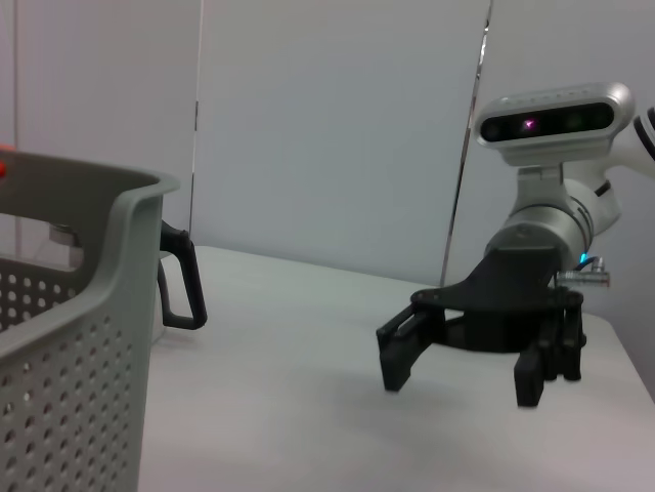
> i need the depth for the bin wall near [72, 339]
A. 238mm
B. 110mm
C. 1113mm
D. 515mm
A.
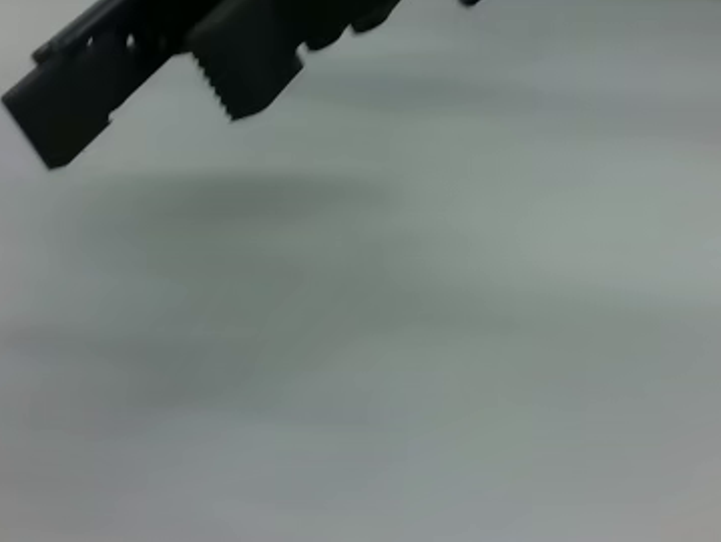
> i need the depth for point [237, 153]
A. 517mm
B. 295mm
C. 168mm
A.
